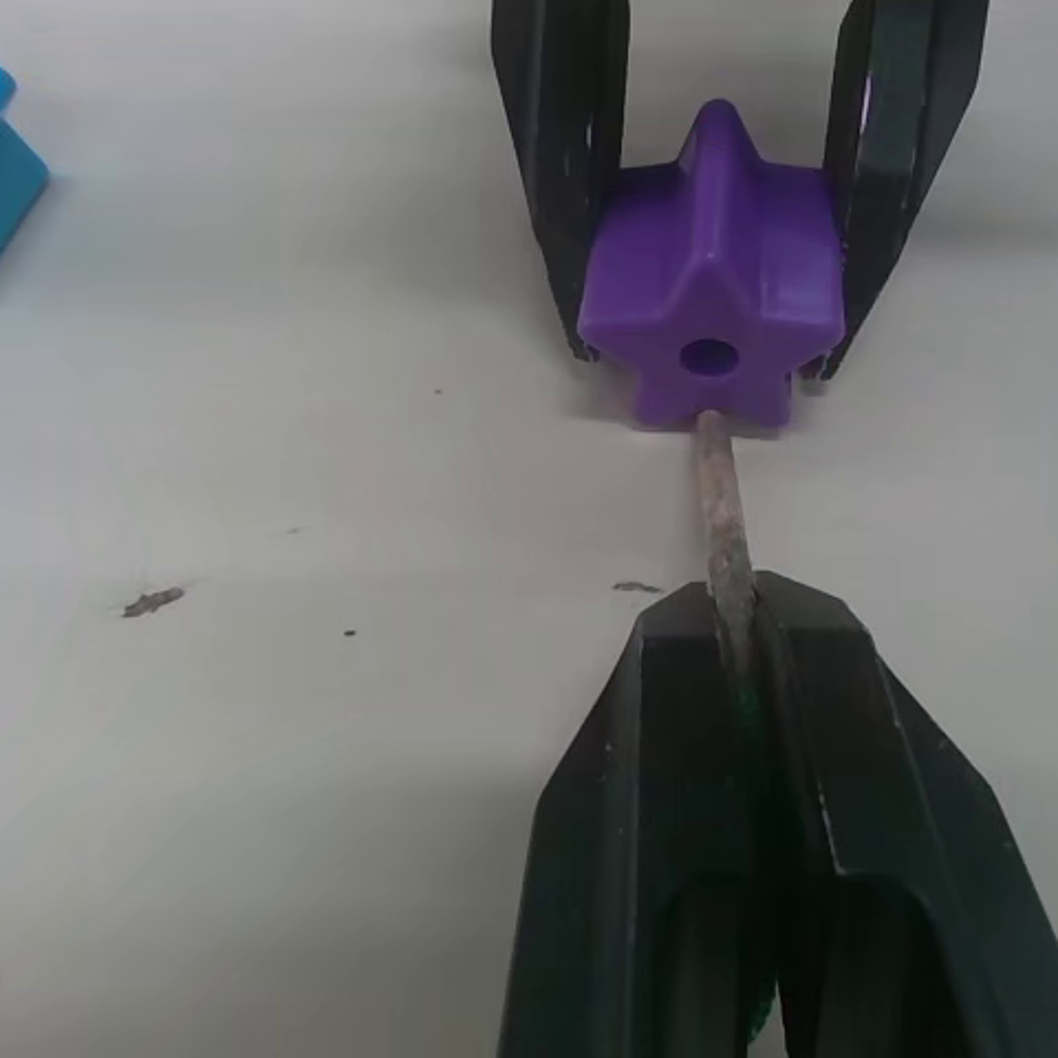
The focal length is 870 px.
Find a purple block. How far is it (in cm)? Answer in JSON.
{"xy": [719, 298], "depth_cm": 10.1}
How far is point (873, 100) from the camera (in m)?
0.105
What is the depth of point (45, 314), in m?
0.132
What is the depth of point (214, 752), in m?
0.100
